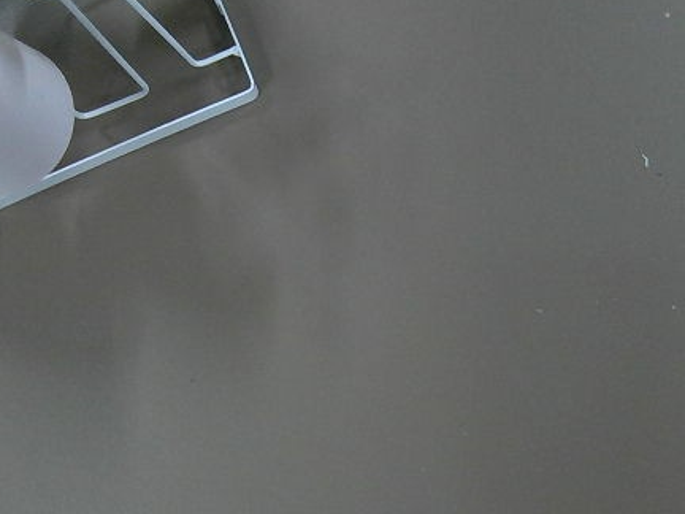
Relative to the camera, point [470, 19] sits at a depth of 434 mm.
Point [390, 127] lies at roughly 428 mm from the camera.
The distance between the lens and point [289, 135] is 431 mm.
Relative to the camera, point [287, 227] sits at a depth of 425 mm.
